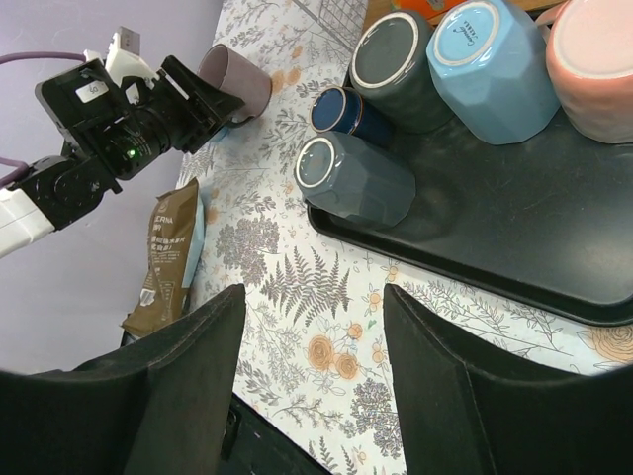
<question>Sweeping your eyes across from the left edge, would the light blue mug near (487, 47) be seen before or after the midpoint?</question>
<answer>after</answer>
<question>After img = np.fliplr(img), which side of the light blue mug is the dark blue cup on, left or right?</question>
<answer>right</answer>
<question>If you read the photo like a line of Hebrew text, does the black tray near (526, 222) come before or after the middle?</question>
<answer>before</answer>
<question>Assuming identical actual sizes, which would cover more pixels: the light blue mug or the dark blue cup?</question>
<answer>the light blue mug</answer>
